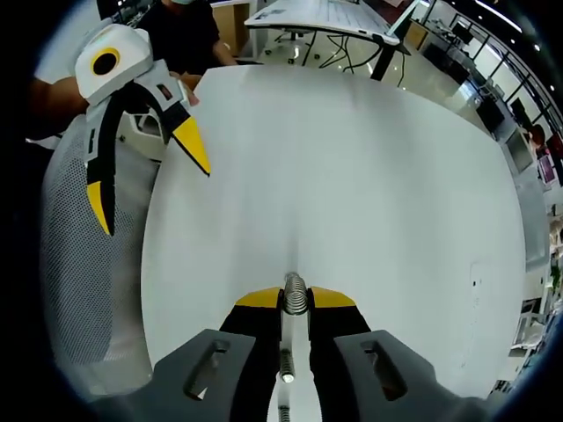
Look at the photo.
From where the picture was taken, point (438, 130) is about 31.7 centimetres away.
The range from the camera to point (418, 185) is 25.9 centimetres.
The picture puts point (363, 126) at a depth of 28.7 centimetres.
Along the camera's viewing axis, point (263, 51) is 150.1 centimetres out.
